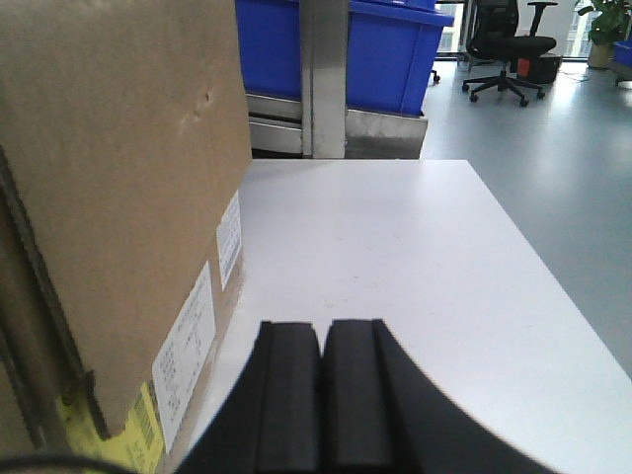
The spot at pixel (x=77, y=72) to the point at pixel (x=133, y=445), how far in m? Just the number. 0.155
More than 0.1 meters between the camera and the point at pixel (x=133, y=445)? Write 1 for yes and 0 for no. 1
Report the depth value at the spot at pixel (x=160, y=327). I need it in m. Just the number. 0.211
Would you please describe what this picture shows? The picture shows a white tabletop with a large brown cardboard object on the left, dark gripper fingers at the bottom, and blue containers, a black office chair and a plant in the background.
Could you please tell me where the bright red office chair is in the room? The office chair is actually black rather than red, and it is in the background at the top right.
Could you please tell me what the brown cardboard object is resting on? The brown cardboard object is resting on the white tabletop.
